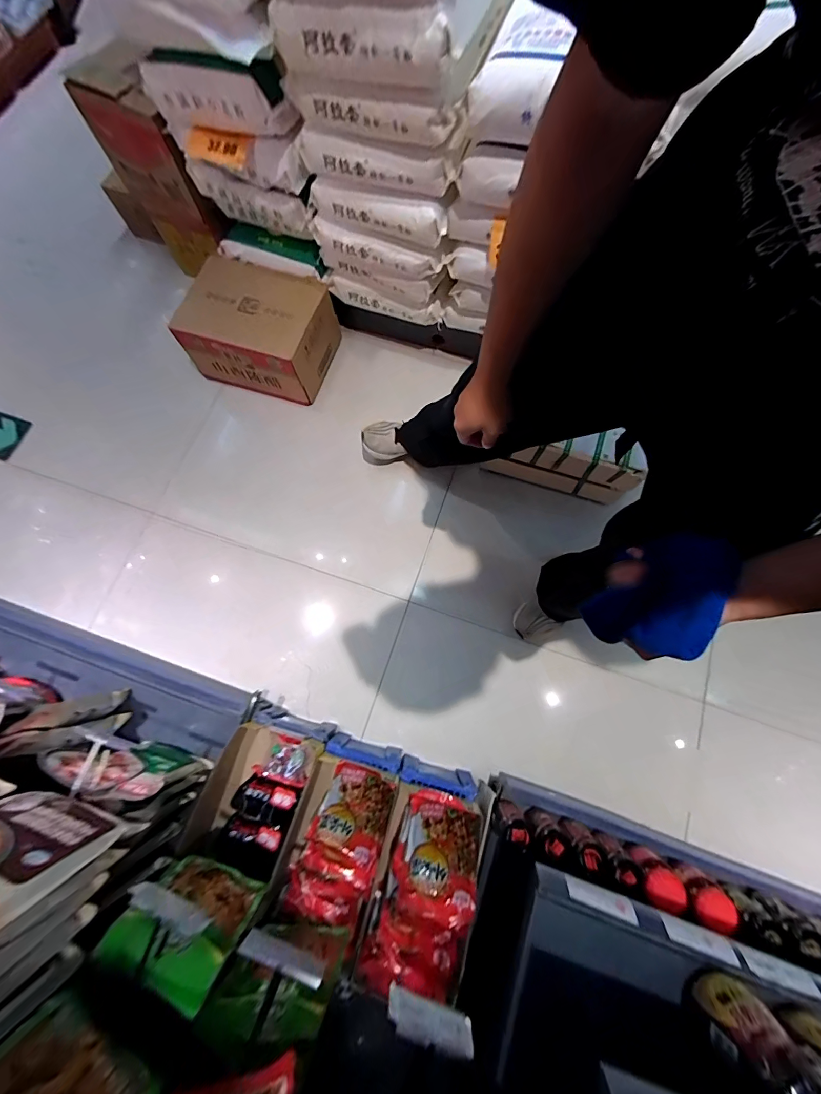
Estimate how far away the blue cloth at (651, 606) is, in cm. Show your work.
Edge pixels: (581, 605), (725, 605)
Real span ≈ 15.5 cm
Apparent span = 725 − 581 = 144 px
Focal length ≈ 400 px
Depth = focal length × real span / apparent span = 400 × 15.5 / 144 = 43.1 cm
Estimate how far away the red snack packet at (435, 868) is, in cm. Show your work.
Edge pixels: (439, 791), (430, 921)
Real span ≈ 24.2 cm
Apparent span = √((439 − 430)² + (921 − 791)²) = 130 px
Depth = focal length × real span / apparent span = 400 × 24.2 / 130 = 74.5 cm
